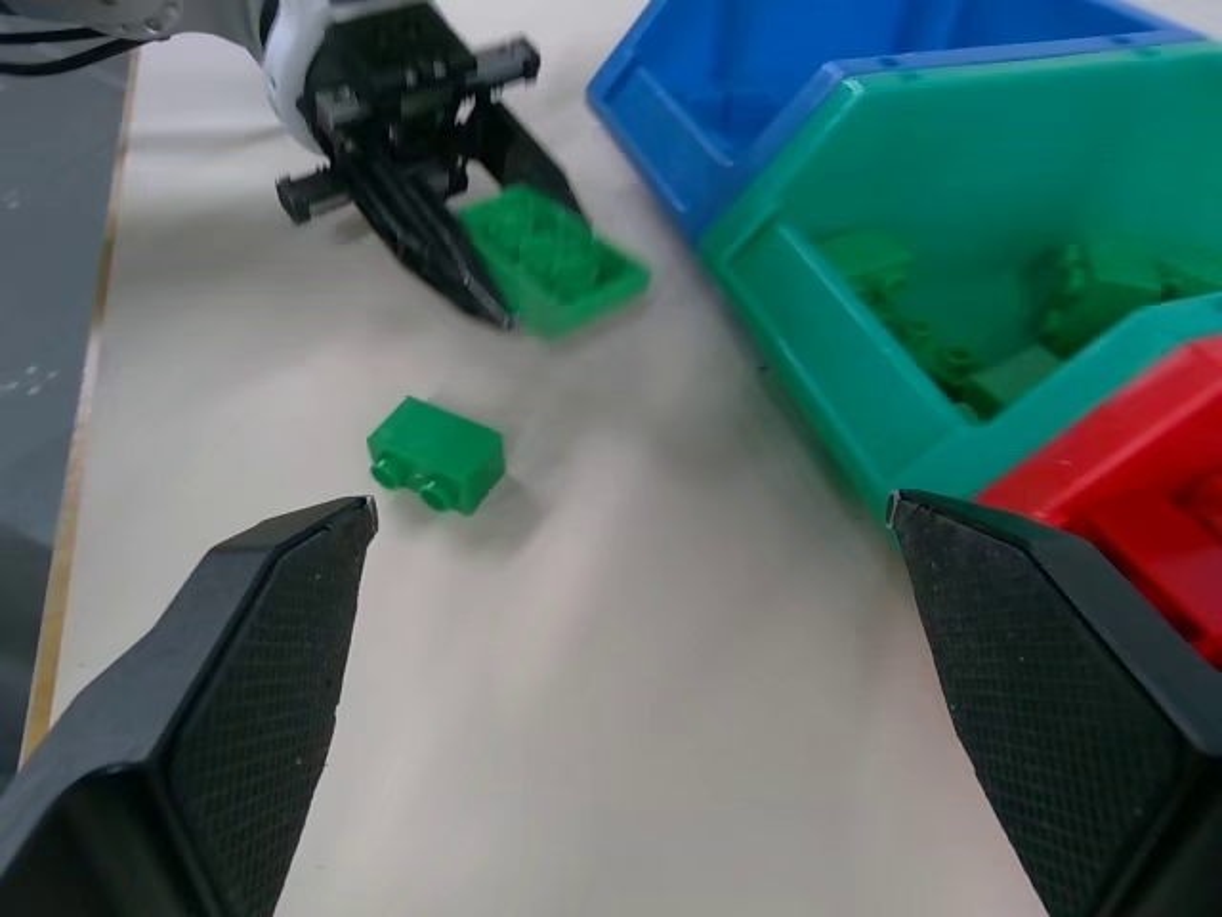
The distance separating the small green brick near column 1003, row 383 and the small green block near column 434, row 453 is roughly 163 mm.
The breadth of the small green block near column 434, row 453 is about 24 mm.
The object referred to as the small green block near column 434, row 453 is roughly 35 mm long.
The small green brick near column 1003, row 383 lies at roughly 218 mm from the camera.
